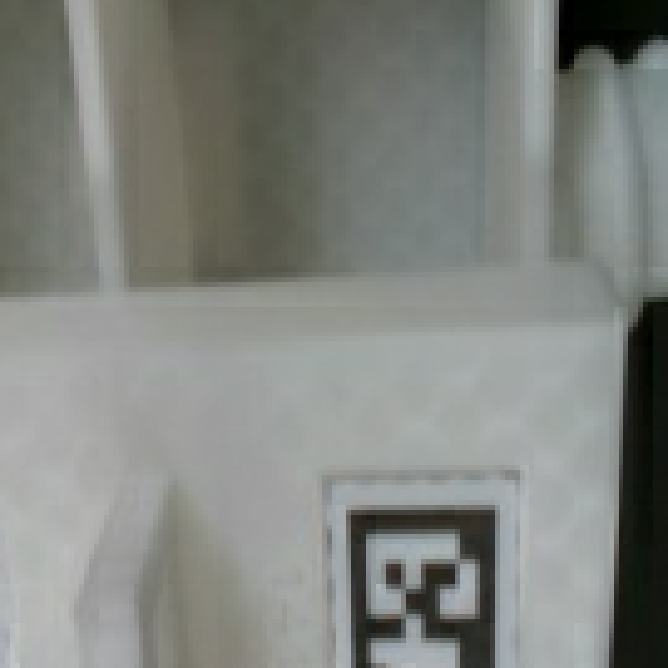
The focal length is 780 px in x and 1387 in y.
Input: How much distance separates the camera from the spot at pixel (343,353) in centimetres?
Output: Around 10.1 cm
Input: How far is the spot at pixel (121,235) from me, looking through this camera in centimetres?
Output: Around 11.5 cm
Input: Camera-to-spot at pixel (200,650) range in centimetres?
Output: Around 11.2 cm
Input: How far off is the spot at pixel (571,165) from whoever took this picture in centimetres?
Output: Around 11.2 cm
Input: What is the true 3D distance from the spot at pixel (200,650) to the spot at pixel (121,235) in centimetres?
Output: Around 3.6 cm
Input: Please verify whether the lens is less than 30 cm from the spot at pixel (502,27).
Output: Yes
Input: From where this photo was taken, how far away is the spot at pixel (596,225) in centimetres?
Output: Around 11.2 cm
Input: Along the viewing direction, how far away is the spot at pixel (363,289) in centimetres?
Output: Around 10.4 cm
